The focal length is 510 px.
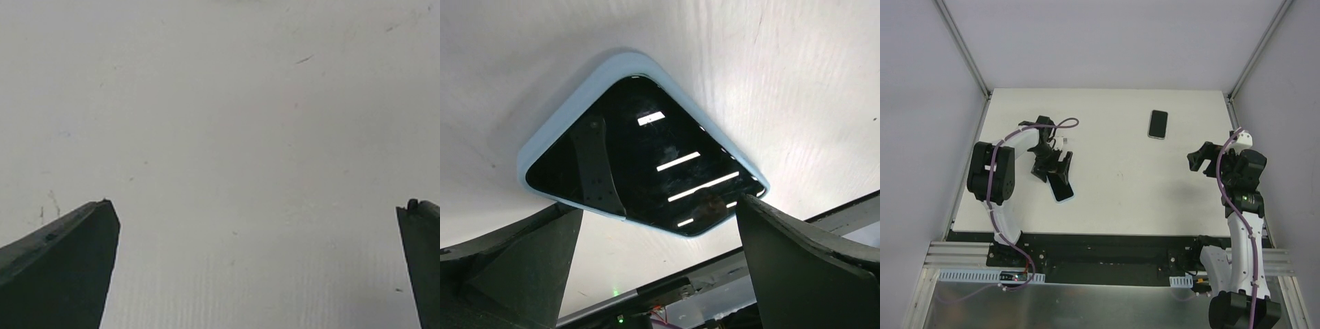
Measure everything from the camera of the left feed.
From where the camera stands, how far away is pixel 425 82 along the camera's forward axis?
33.0cm

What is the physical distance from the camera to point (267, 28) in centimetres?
39.0

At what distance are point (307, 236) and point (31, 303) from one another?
0.835 ft

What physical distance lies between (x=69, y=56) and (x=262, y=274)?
265 mm

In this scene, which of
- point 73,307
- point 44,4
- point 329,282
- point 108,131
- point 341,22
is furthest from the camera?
point 44,4

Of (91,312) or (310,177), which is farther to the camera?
(310,177)

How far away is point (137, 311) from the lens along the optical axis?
14.51 inches

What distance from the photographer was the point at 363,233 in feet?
1.051

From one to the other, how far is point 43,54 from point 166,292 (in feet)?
0.832

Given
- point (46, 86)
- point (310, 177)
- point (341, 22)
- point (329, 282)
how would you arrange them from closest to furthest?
1. point (329, 282)
2. point (310, 177)
3. point (341, 22)
4. point (46, 86)

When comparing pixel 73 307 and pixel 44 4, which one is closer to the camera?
pixel 73 307

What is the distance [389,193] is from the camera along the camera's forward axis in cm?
32.0

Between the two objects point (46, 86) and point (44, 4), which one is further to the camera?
point (44, 4)

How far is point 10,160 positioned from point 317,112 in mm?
271

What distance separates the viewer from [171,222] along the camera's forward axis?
0.377 meters

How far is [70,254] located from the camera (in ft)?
0.383

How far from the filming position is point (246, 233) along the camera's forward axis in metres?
0.352

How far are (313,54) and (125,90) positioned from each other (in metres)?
0.159

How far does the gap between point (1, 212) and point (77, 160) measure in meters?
0.082

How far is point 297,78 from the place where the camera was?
368 mm

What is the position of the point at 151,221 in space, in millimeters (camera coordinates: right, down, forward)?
(-50, 42, 384)

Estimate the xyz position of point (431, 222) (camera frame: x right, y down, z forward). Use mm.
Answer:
(53, 15, 123)

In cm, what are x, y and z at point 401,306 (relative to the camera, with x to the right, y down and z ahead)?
(11.0, 8.6, 30.0)
